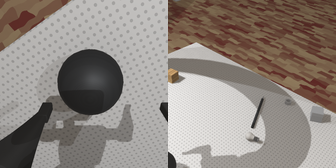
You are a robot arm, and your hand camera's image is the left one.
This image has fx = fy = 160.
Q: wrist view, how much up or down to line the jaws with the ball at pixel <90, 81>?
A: 1.4 cm up
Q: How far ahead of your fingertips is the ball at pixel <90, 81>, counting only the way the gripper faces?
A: 1.4 cm
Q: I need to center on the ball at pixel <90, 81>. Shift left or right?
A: left
